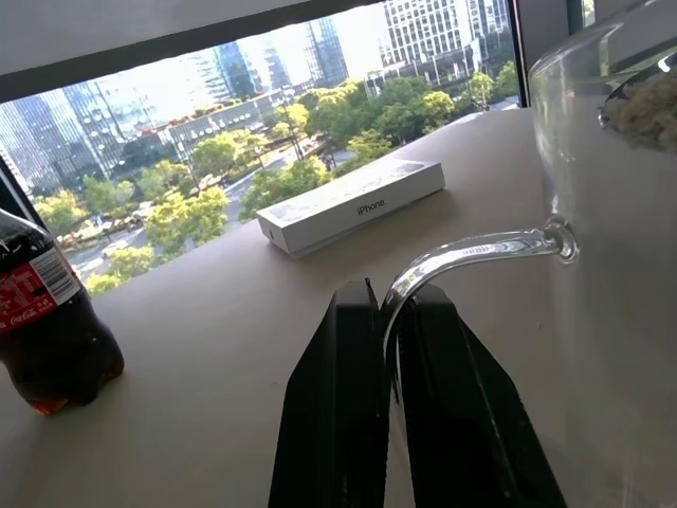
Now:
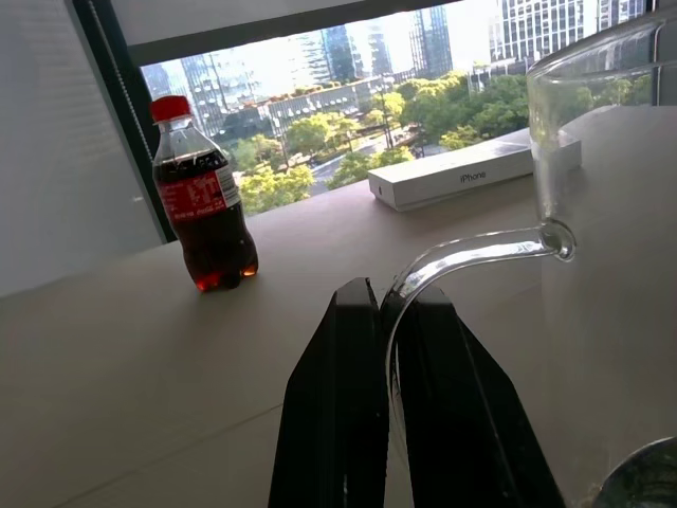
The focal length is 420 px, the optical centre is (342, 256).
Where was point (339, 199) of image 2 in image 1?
[232, 245]
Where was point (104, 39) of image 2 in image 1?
out of view
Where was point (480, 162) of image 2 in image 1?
[377, 189]
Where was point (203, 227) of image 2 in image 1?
[27, 336]
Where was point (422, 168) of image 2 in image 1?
[315, 204]
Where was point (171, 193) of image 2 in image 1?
out of view
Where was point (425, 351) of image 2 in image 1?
on the gripper
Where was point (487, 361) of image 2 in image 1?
on the gripper
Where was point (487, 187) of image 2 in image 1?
[388, 216]
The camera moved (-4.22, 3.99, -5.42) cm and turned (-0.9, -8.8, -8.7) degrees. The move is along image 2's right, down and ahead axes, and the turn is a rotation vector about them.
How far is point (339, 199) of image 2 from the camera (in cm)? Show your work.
In image 1: (232, 245)
Lens distortion: small
With the camera's turn undone = (232, 245) rotated by (0.9, 8.8, 8.7) degrees = (302, 228)
Parallax in x = 302 − 339 = -37 px
Pixels from centre = 302 − 342 = -40 px
Depth = (focal length × move right − pixels from centre × move ahead) ÷ parallax = (420 × (-4.22) − (-40) × (-5.42)) ÷ (-37) = (-1772.4 − 216.8) ÷ (-37) = -1989.2 ÷ (-37) = 53.8 cm
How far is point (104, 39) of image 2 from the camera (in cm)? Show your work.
In image 1: out of view, so can't triangulate
Estimated depth ≈ 61.0 cm
